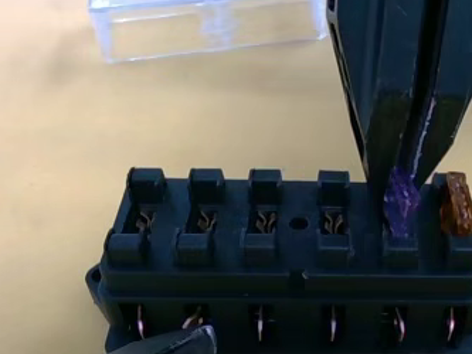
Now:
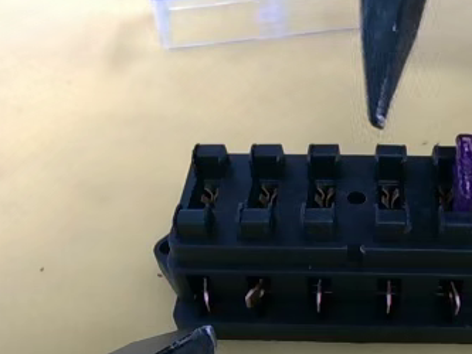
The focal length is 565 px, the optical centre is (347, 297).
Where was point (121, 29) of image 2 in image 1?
[61, 42]
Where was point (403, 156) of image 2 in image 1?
[345, 182]
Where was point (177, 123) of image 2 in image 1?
[117, 142]
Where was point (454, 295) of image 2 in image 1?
[399, 321]
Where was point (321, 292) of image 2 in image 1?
[262, 320]
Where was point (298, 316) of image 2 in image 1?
[238, 345]
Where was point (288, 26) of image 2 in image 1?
[235, 38]
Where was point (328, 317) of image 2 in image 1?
[270, 346]
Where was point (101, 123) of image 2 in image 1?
[37, 142]
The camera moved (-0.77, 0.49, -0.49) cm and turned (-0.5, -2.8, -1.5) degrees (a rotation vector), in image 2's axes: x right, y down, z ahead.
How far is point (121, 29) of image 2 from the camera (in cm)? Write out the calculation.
In image 1: (61, 42)
Lens distortion: small
Without the rotation = (61, 42) rotated by (0.5, 2.8, 1.5) degrees = (100, 35)
Shift in x = 100 - 121 = -21 px
Pixels from centre = 100 - 347 = -247 px
Depth = (focal length × move right - pixels from centre × move ahead) / shift = (565 × (-0.77) - (-247) × (-0.49)) / (-21) = (-435.05 - 121.03) / (-21) = -556.08 / (-21) = 26.5 cm
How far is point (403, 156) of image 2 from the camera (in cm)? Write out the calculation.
In image 1: (345, 182)
Lens distortion: small
Without the rotation = (345, 182) rotated by (0.5, 2.8, 1.5) degrees = (376, 177)
Shift in x = 376 - 403 = -27 px
Pixels from centre = 376 - 347 = 29 px
Depth = (focal length × move right - pixels from centre × move ahead) / shift = (565 × (-0.77) - 29 × (-0.49)) / (-27) = (-435.05 - (-14.21)) / (-27) = -420.84 / (-27) = 15.6 cm
